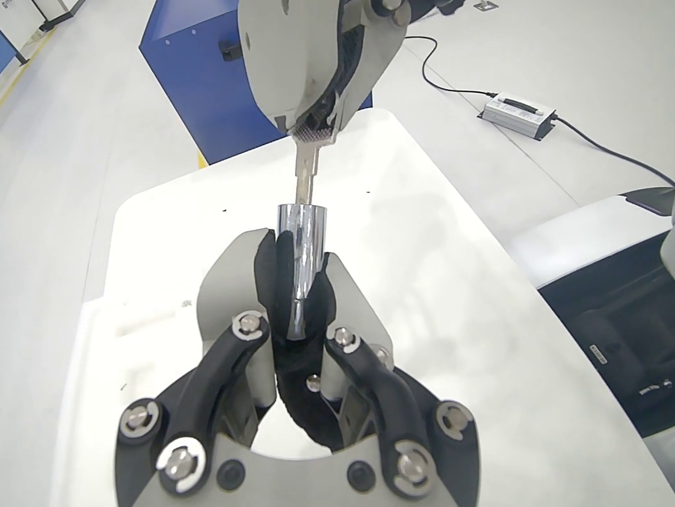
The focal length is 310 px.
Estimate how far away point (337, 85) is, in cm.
10.7
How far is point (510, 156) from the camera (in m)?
1.24
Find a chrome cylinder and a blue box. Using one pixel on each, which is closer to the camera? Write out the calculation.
Chrome cylinder: pixel (305, 221), depth ≈ 11.4 cm
Blue box: pixel (194, 16), depth ≈ 53.8 cm
Compare the depths: 11.4 < 53.8
Answer: chrome cylinder
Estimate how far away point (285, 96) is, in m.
0.10
